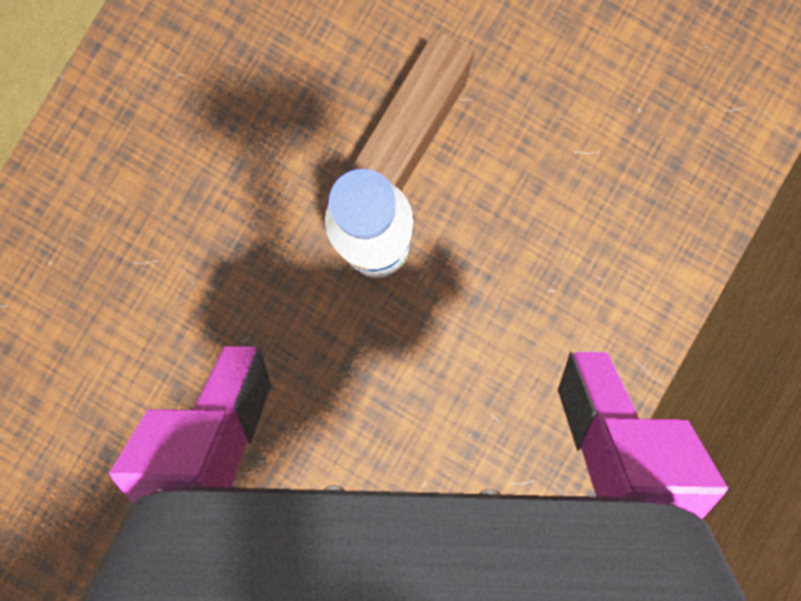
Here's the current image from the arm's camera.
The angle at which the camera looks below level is 88 degrees.
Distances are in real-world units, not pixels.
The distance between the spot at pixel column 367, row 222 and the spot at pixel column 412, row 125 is 118 millimeters.
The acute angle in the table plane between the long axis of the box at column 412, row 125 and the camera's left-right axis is 59 degrees.
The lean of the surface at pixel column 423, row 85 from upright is 90 degrees.
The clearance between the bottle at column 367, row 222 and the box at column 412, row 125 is 7 millimeters.
